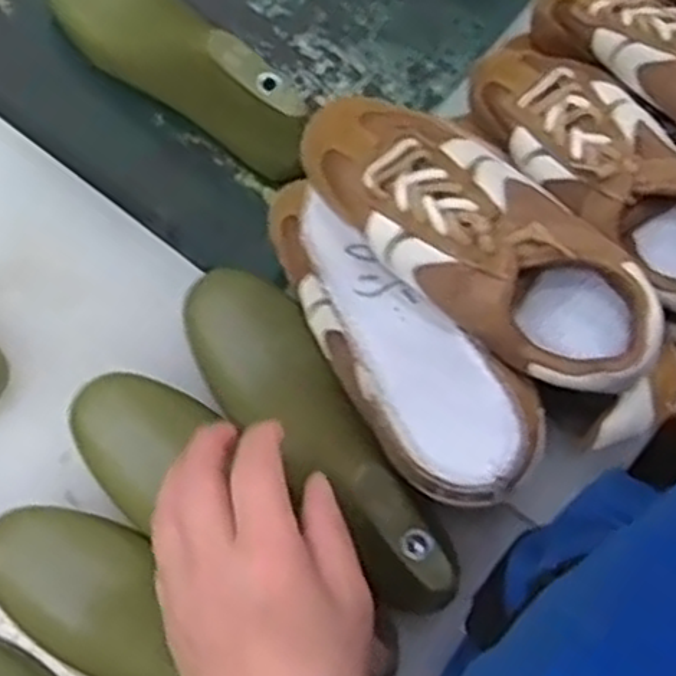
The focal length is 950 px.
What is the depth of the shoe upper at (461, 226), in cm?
51.1
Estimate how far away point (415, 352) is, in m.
0.492
